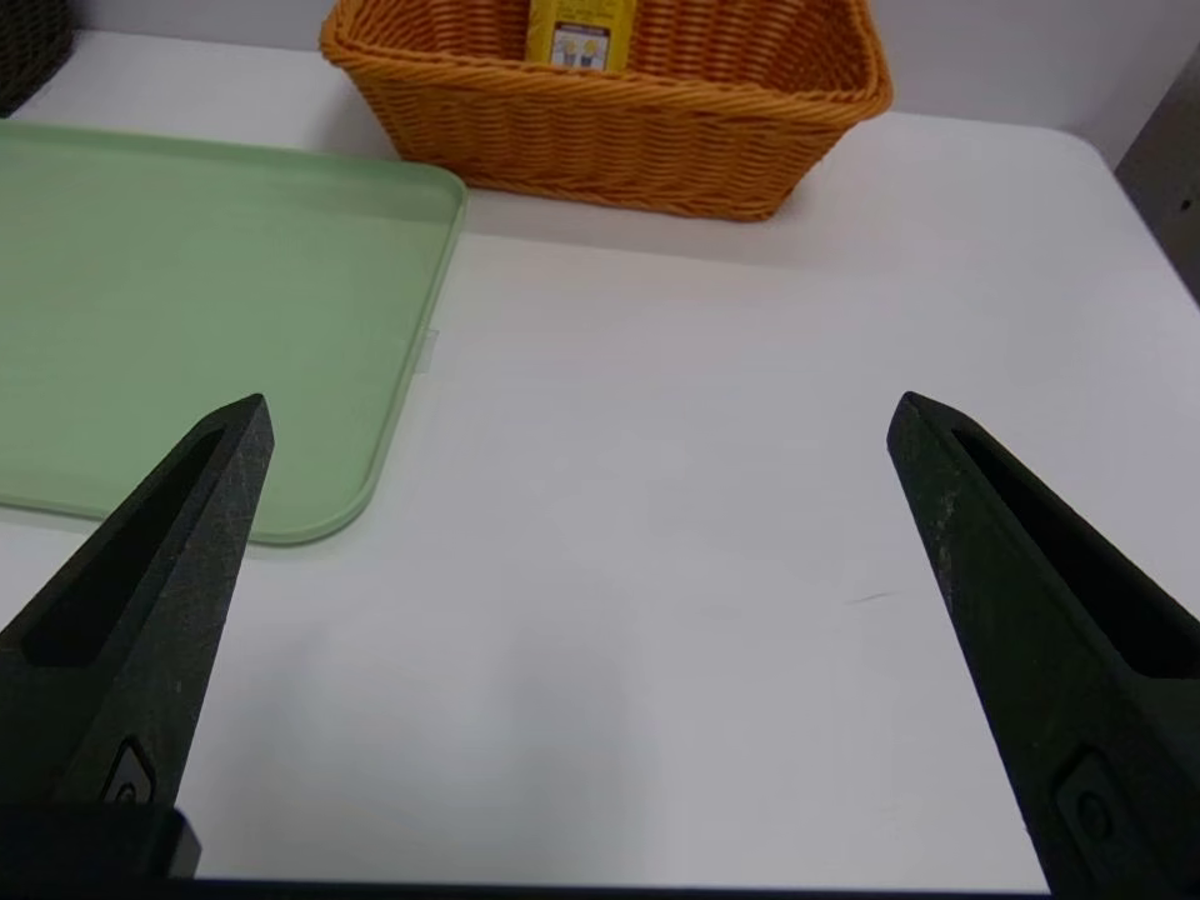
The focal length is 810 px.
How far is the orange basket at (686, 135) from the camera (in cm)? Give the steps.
Actual size ≈ 25.9 cm
Opposite edges: (373, 110), (883, 110)
Size in pixels = 883 - 373 = 510 px
Distance = focal length * actual size / size in pixels = 810 * 25.9 / 510 = 41.1 cm
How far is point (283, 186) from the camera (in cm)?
47.0
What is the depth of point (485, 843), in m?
0.24
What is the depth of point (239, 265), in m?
0.42
